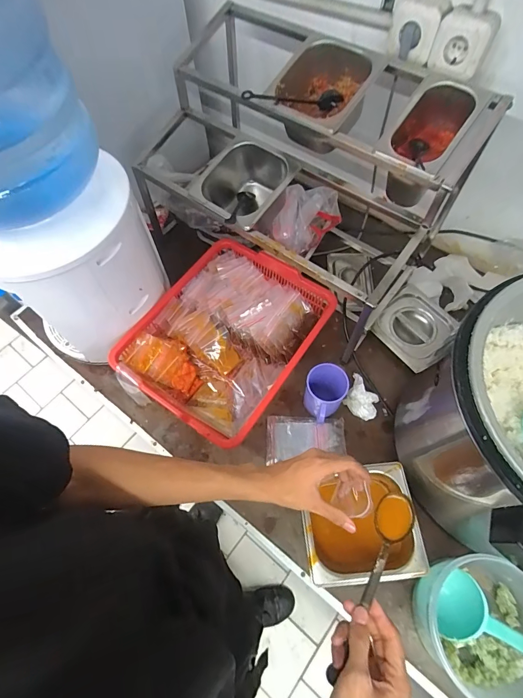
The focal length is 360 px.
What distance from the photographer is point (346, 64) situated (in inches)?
25.64

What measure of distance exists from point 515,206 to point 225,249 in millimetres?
646

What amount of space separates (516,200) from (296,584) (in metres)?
1.328

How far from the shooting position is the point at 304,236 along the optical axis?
31.66 inches

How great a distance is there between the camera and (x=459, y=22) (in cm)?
56.4

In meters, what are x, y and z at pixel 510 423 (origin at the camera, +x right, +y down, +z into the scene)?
(0.382, 0.115, 0.549)

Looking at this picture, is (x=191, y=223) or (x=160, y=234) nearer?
(x=191, y=223)

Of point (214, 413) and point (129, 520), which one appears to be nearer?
point (129, 520)

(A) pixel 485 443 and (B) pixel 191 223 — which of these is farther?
(B) pixel 191 223

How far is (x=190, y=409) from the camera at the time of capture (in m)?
0.689

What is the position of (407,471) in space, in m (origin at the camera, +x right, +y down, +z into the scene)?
(0.277, 0.231, 0.675)

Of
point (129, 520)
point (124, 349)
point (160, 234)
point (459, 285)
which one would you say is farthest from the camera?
point (160, 234)

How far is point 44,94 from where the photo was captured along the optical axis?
0.421m

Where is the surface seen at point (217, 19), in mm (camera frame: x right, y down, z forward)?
(-86, -646, 703)

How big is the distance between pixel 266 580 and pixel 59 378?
1284 mm

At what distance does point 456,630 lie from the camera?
51.5cm

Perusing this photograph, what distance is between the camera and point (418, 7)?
0.571 metres

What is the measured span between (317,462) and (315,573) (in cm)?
19.0

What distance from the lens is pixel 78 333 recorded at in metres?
0.685

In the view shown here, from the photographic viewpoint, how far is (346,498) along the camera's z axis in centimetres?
52.5

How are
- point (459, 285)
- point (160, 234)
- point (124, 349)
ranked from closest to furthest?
point (124, 349) → point (459, 285) → point (160, 234)

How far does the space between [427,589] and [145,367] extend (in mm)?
623

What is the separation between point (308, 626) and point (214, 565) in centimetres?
99.1
